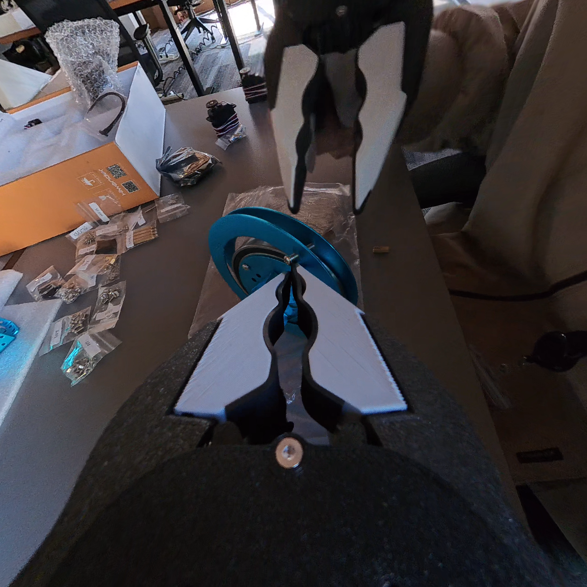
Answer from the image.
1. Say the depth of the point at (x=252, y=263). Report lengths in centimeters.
16.6 cm or so.
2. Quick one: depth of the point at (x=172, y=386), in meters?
The point at (x=172, y=386) sits about 0.069 m away.
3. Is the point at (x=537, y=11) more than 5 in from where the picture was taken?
Yes.
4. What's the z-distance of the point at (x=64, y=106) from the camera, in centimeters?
48.6 cm from the camera.
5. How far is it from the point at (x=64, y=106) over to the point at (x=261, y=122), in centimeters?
Approximately 40.3 cm.
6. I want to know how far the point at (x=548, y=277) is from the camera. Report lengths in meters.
Looks like 0.201 m.
